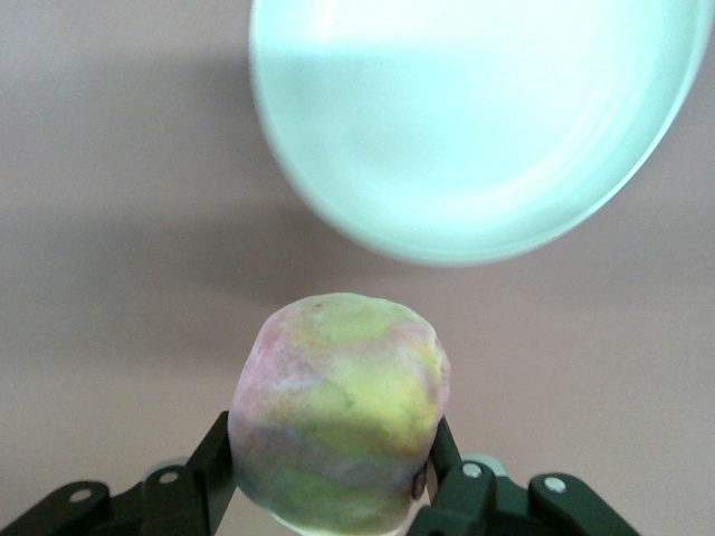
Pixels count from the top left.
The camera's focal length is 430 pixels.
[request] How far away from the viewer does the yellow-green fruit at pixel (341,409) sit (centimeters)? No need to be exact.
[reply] Somewhere near 11 centimeters.
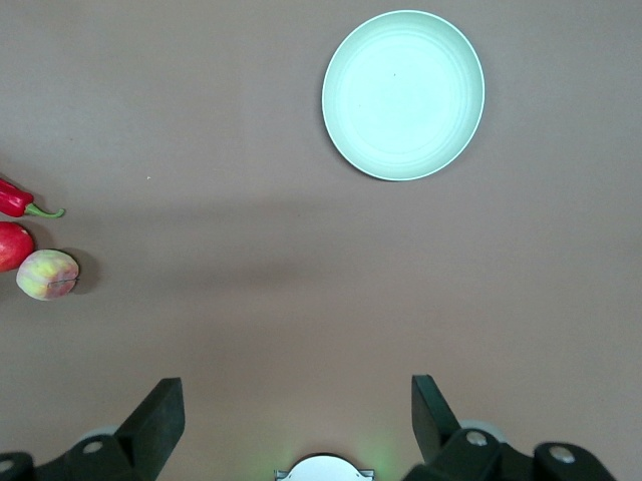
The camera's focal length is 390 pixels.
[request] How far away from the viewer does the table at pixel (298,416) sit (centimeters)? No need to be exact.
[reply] Somewhere near 69 centimeters.
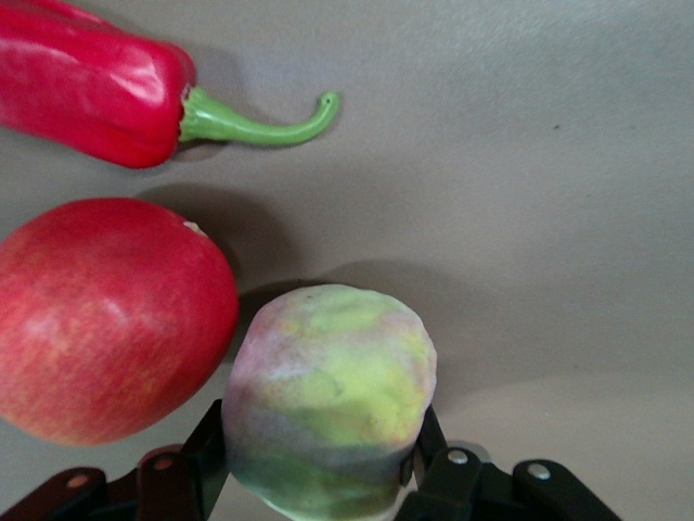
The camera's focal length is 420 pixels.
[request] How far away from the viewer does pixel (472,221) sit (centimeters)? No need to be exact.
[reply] Somewhere near 16 centimeters.
